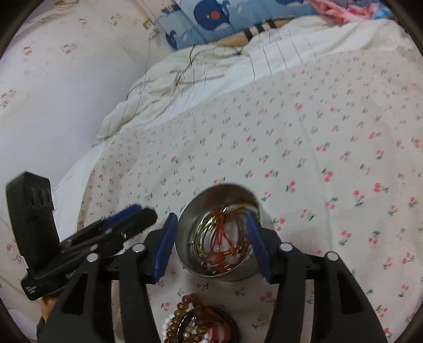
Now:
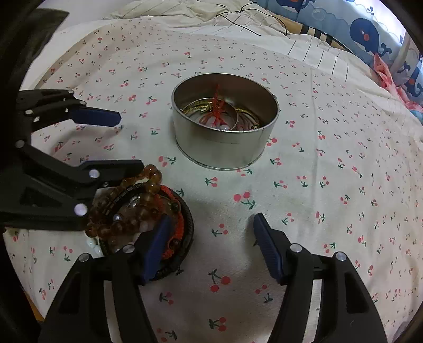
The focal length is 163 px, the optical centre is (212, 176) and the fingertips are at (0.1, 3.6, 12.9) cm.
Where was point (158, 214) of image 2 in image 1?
[212, 325]
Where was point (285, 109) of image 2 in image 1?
[282, 168]
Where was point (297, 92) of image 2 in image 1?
[284, 128]
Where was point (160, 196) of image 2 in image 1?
[207, 315]
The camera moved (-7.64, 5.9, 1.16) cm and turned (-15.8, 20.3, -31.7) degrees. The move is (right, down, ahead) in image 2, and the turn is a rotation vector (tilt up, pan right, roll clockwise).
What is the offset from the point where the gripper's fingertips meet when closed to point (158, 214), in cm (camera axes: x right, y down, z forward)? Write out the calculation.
Same point in image 1: (212, 325)
Lens distortion: too large to triangulate
Estimated depth: about 11.6 cm
Right of the camera: about -4.0 cm
Down from the camera: about 2.9 cm
From the fingertips = (right, down, depth) - fingertips = (-4.0, 2.9, 11.6) - (0.1, 3.6, 12.9) = (-4.1, -0.7, -1.3) cm
If I closed now, would that point be between the fingertips? maybe
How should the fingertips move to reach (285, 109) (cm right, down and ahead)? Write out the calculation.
Same point in image 1: (282, 168)
Lens distortion: too large to triangulate
Estimated depth: about 19.8 cm
Right of the camera: about 10.4 cm
Down from the camera: about -9.5 cm
From the fingertips = (right, down, depth) - fingertips = (10.4, -9.5, 19.8) - (0.1, 3.6, 12.9) = (10.3, -13.1, 6.9) cm
If I closed now, would that point be between the fingertips? no
